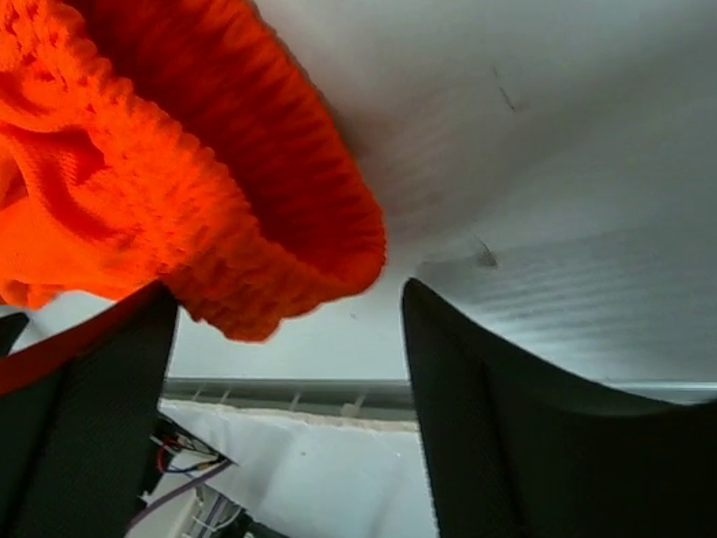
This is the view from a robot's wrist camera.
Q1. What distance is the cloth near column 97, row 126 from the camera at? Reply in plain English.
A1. Seen from the camera, the cloth lies at a depth of 115 millimeters.

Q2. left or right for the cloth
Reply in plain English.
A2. For alignment with the cloth, the direction of travel is left.

